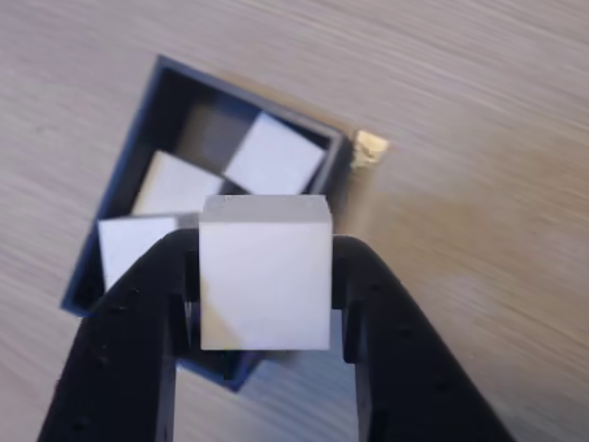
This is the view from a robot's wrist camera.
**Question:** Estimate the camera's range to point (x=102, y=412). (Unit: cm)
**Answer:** about 7.5 centimetres

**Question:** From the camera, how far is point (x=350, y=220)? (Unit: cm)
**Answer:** about 18.0 centimetres

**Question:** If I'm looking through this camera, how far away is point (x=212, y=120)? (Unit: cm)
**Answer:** about 18.6 centimetres

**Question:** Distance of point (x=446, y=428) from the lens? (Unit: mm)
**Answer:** about 76 millimetres

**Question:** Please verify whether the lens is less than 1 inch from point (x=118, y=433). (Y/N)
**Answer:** N

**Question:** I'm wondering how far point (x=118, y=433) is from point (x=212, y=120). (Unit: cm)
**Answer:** about 12.9 centimetres

